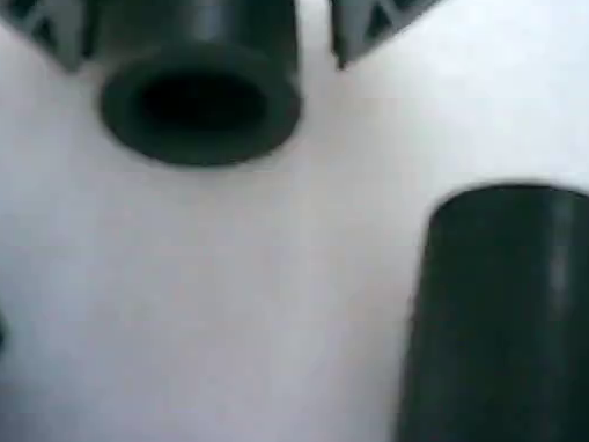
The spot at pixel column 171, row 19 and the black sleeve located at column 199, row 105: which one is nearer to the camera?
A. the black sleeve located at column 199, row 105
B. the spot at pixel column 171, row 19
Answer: B
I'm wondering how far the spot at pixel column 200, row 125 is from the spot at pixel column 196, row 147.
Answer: 0.2 inches
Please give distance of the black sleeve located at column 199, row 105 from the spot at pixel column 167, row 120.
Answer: 0.3 inches
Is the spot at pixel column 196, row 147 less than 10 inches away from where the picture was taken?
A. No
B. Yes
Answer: B
